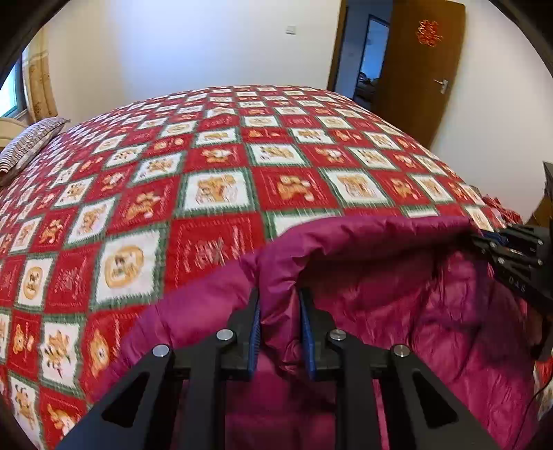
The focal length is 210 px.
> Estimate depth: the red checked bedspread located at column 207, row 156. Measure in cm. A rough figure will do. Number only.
31
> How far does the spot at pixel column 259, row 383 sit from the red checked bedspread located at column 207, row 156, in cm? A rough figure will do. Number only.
31
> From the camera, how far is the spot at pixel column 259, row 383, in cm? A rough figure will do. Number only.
10
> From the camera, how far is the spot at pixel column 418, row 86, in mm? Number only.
1375
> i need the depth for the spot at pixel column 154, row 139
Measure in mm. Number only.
362
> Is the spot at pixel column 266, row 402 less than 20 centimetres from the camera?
yes
